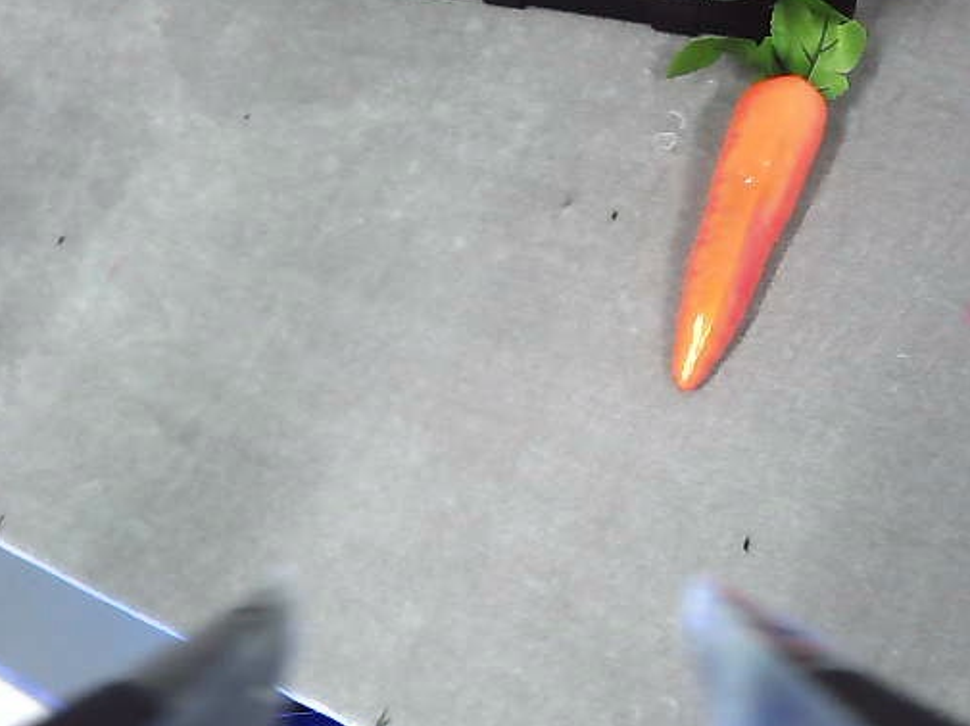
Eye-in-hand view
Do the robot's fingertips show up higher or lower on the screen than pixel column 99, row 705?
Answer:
higher
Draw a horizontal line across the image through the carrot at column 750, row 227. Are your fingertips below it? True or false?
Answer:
true
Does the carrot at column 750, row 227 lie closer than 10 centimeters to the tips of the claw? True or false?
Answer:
false
